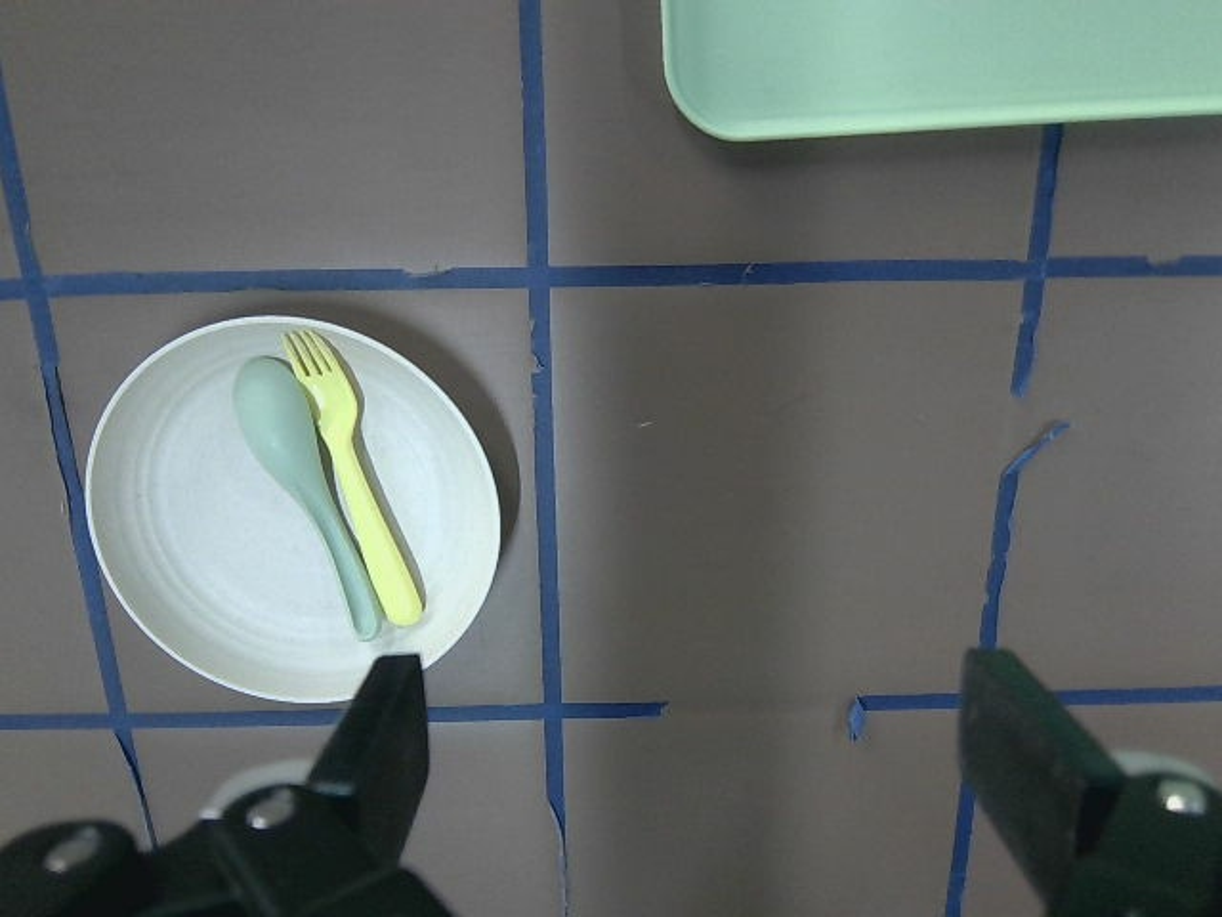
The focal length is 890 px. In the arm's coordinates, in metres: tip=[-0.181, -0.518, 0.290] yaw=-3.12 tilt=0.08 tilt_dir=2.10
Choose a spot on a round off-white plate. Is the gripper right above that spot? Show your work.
Round off-white plate: at (214, 562)
Where the gripper would land: (639, 372)
Error right in the image ≈ -0.219 m
Error up in the image ≈ -0.092 m
Image right, in the arm's axes = (cos(yaw), sin(yaw)) = (cos(-3.12), sin(-3.12)) = (-1.000, -0.022)
Image up, in the arm's axes = (-sin(yaw), cos(yaw)) = (0.022, -1.000)
Move = error right × image right + error up × image up = -0.219 × (-1.000, -0.022) + (-0.092) × (0.022, -1.000) = (0.217, 0.097) m
Target = tip + move = (-0.181, -0.518) + (0.217, 0.097) = (0.036, -0.421) m
Length of the move = √(0.217² + 0.097²) = 0.238 m
Lined up (within 0.02 m)? 0.238 ≥ 0.02, so no
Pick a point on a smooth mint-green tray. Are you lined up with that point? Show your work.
Smooth mint-green tray: at (757, 67)
Where the gripper would land: (639, 372)
Error right in the image ≈ 0.055 m
Error up in the image ≈ 0.138 m
Image right, in the arm's axes = (cos(yaw), sin(yaw)) = (cos(-3.12), sin(-3.12)) = (-1.000, -0.022)
Image up, in the arm's axes = (-sin(yaw), cos(yaw)) = (0.022, -1.000)
Move = error right × image right + error up × image up = 0.055 × (-1.000, -0.022) + 0.138 × (0.022, -1.000) = (-0.052, -0.139) m
Target = tip + move = (-0.181, -0.518) + (-0.052, -0.139) = (-0.233, -0.657) m
Length of the move = √((-0.052)² + (-0.139)²) = 0.148 m
Lined up (within 0.02 m)? 0.148 ≥ 0.02, so no
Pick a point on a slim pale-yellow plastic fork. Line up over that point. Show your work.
Slim pale-yellow plastic fork: at (316, 367)
Where the gripper would land: (639, 372)
Error right in the image ≈ -0.154 m
Error up in the image ≈ 0.008 m
Image right, in the arm's axes = (cos(yaw), sin(yaw)) = (cos(-3.12), sin(-3.12)) = (-1.000, -0.022)
Image up, in the arm's axes = (-sin(yaw), cos(yaw)) = (0.022, -1.000)
Move = error right × image right + error up × image up = -0.154 × (-1.000, -0.022) + 0.008 × (0.022, -1.000) = (0.154, -0.005) m
Target = tip + move = (-0.181, -0.518) + (0.154, -0.005) = (-0.027, -0.523) m
Length of the move = √(0.154² + (-0.005)²) = 0.154 m
Lined up already (within 0.02 m)? 0.154 ≥ 0.02, so no
